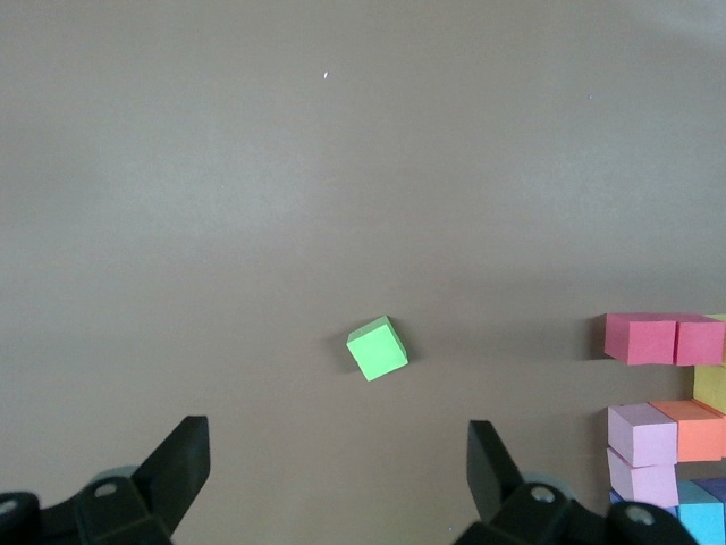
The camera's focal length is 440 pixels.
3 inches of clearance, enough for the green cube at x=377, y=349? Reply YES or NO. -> YES
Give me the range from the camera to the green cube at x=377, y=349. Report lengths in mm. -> I'd estimate 576 millimeters.
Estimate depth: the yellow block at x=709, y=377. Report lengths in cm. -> I'd estimate 62 centimeters.
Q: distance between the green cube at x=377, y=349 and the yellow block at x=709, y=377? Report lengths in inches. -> Looks like 19 inches.
